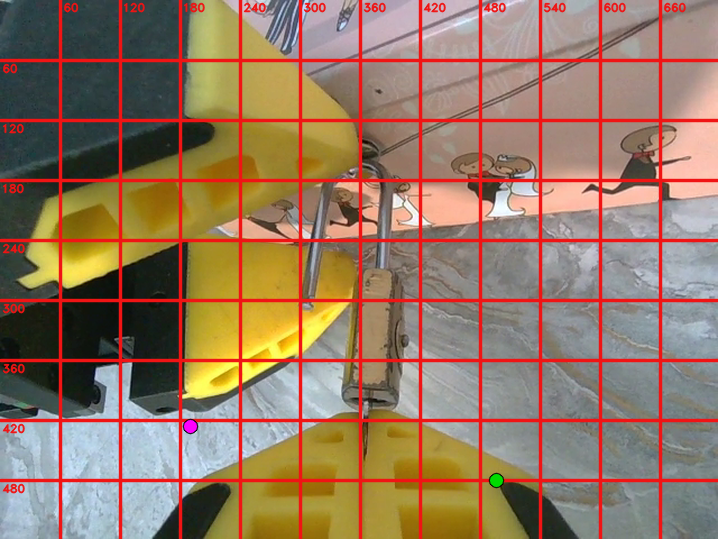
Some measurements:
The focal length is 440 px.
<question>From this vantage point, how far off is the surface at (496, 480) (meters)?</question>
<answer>Looks like 0.064 m.</answer>
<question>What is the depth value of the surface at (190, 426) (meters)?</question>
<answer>About 0.212 m from the camera.</answer>
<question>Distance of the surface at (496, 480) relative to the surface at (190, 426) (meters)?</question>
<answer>They're about 0.186 m apart.</answer>
